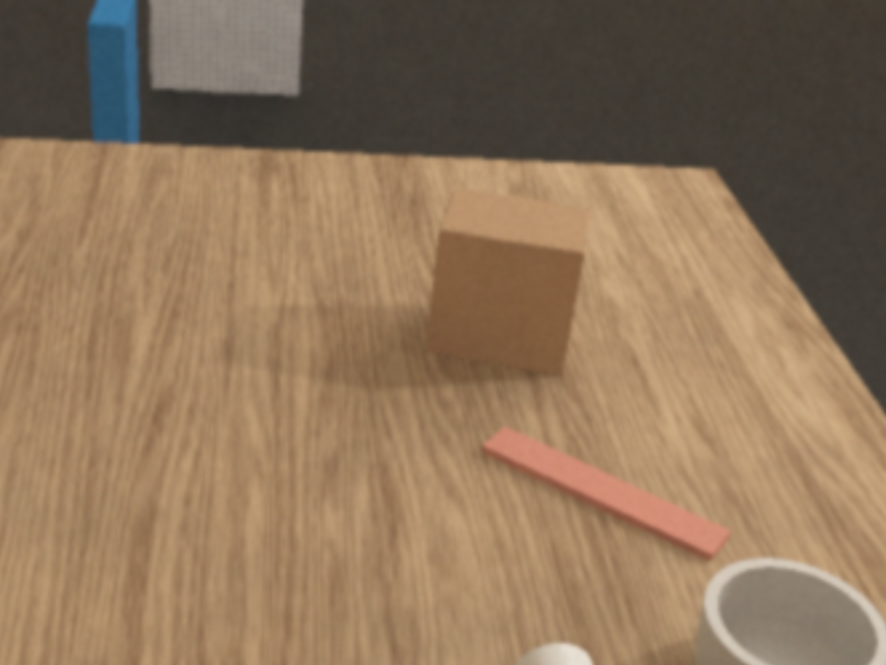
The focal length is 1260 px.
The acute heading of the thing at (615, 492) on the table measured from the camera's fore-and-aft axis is 60 deg.
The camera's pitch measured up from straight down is 59 deg.
